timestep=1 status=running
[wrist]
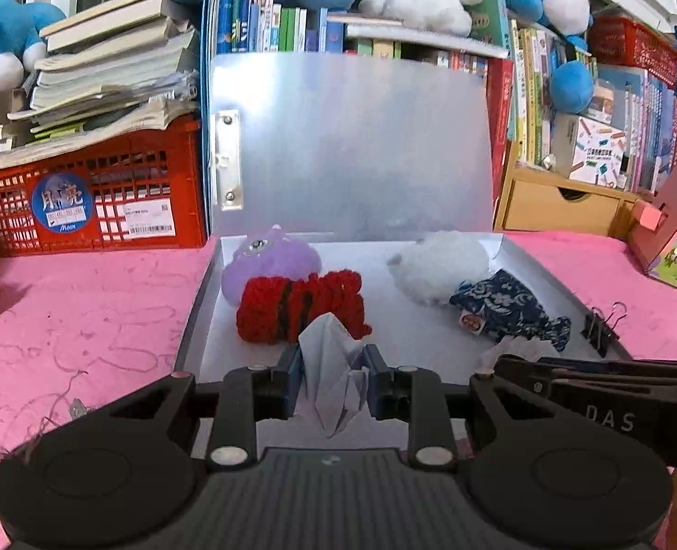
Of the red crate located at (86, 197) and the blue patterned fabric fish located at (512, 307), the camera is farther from the red crate.
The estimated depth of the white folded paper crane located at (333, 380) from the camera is 5.4 inches.
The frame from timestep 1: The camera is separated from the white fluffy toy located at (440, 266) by 11.2 inches.
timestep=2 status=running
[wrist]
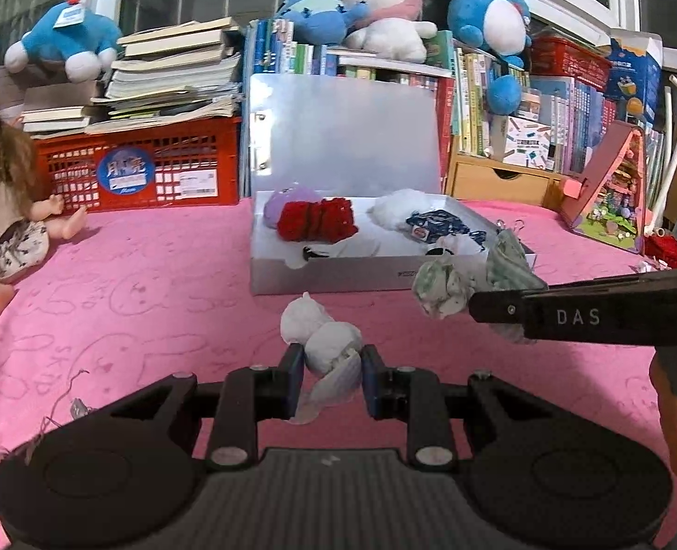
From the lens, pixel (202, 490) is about 1.9 inches away.
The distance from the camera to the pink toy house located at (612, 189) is 19.8 inches.
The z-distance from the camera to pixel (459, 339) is 10.4 inches.
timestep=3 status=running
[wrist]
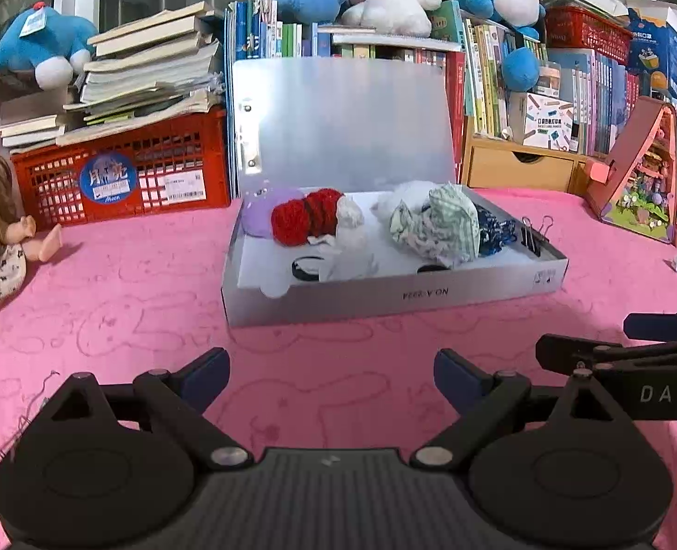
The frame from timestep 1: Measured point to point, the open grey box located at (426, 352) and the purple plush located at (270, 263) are 5.2 inches apart.
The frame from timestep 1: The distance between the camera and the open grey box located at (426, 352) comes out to 9.3 inches.
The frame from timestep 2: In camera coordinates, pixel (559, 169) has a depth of 24.9 inches.
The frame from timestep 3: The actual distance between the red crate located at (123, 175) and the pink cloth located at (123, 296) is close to 10.0 inches.
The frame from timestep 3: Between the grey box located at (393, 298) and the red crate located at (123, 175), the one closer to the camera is the grey box.
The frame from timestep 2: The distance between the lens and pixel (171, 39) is 15.0 inches.
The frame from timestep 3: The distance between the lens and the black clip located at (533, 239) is 12.6 inches.
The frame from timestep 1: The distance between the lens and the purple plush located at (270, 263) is 10.1 inches.
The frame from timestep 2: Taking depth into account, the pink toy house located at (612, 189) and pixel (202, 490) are 29.3 inches apart.
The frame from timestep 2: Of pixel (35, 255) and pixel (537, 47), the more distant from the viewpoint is pixel (537, 47).
